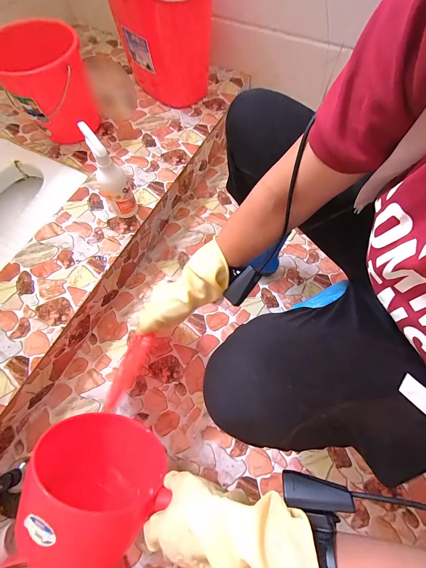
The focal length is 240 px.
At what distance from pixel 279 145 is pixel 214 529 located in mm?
546

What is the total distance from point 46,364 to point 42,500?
0.375 metres

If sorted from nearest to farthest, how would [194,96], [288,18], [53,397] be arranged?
1. [53,397]
2. [288,18]
3. [194,96]

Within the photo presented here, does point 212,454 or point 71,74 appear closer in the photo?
point 212,454

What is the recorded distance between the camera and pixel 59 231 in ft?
2.305

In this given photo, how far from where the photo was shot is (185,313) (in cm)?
43.3

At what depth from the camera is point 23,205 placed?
0.902 metres

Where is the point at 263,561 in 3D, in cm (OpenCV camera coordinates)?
(4.5, 25.0, 21.8)

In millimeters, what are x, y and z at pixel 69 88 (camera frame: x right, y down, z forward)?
(-425, -581, 717)

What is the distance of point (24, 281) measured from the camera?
0.643 m

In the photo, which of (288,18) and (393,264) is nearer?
(393,264)

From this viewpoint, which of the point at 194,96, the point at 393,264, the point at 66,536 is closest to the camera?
the point at 393,264

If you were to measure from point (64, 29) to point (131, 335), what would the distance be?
0.869 m

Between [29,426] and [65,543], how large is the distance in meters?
0.464

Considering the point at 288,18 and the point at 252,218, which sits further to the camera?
the point at 288,18

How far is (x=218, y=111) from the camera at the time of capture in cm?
92.0

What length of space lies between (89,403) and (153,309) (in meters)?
0.405

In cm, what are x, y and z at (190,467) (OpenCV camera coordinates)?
(-5.4, 44.1, 58.1)

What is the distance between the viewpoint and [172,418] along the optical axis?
2.060ft

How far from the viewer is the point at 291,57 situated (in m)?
0.956

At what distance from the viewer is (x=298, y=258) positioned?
82.7cm

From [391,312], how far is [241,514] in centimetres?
25.3

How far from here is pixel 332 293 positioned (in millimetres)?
538
